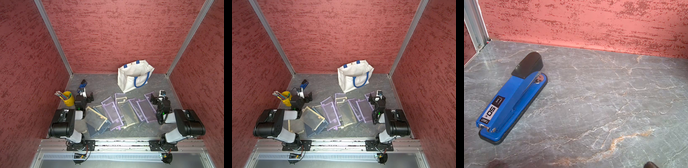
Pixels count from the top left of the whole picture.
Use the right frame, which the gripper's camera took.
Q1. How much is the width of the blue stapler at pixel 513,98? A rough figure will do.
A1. 5 cm

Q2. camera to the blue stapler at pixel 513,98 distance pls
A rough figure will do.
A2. 21 cm

